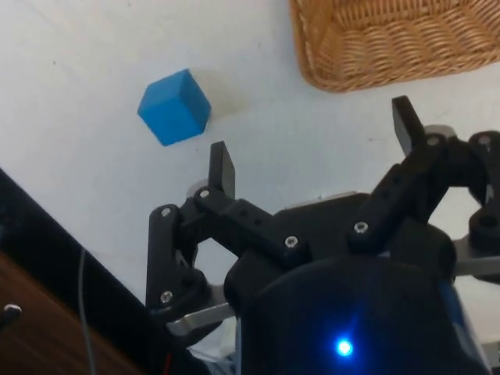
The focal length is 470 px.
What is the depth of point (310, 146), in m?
0.54
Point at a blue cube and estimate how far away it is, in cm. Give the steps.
Pixel: (174, 107)
Endpoints: (156, 81), (191, 136)
Size in the image = √((191 − 156)² + (136 − 81)²) = 65 px
Real size ≈ 6.9 cm
Depth = focal length × real size / size in the image = 470 × 6.9 / 65 = 49.9 cm
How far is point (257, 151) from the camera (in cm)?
55.6
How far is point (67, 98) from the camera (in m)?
0.53
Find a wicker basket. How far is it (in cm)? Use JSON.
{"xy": [355, 43], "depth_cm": 42.7}
